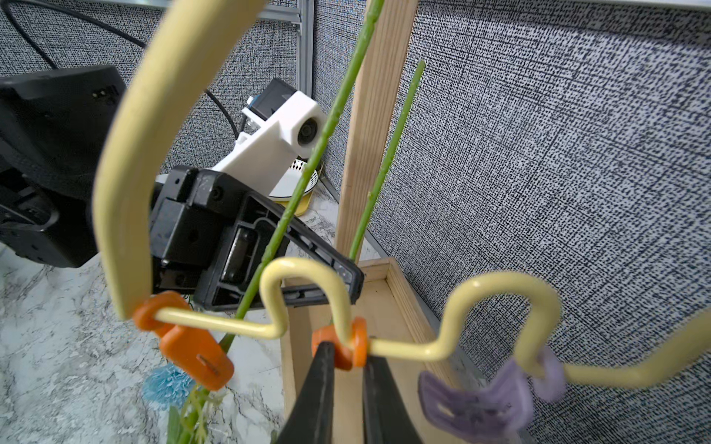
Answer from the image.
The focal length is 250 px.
the orange clip near (191, 349) forward offset from the fingertips along the gripper's pointing direction: 1.4 centimeters.
the orange clip near (191, 349) sideways distance from gripper: Left: 7.3 centimeters.
